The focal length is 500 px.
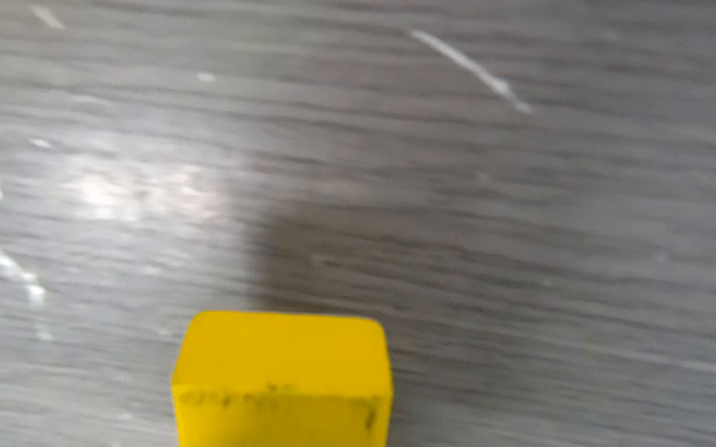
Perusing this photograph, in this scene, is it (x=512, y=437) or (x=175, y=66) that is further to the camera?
(x=512, y=437)

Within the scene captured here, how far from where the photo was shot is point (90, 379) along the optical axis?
0.328ft

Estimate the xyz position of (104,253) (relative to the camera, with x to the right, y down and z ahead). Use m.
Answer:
(-0.047, 0.005, 0.087)

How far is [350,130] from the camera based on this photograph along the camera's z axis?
7.7 centimetres

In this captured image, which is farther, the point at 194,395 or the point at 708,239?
the point at 708,239

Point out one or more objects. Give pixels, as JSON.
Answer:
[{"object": "held bar", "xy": [280, 428]}]

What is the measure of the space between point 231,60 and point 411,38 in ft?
0.088

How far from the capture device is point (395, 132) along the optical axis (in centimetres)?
7.7

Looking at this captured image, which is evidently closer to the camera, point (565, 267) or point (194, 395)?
point (194, 395)

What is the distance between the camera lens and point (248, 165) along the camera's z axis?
8.0 centimetres

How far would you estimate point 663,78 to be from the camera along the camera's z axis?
7.4cm

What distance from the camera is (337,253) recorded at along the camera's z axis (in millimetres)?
86

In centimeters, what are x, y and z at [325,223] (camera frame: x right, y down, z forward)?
(-0.6, 0.0, 8.4)

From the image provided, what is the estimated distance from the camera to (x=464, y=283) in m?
0.088

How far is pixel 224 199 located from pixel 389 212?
0.091 ft

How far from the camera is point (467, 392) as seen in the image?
98mm

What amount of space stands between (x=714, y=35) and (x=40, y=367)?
0.423 feet

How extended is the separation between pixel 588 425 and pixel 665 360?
1.8cm
